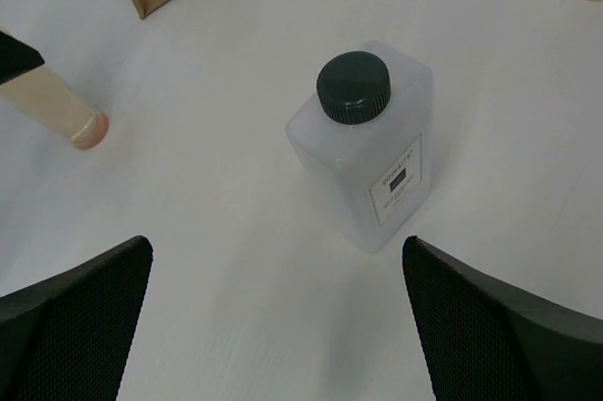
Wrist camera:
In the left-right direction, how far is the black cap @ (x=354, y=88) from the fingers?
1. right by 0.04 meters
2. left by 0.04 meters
1. right by 0.04 meters
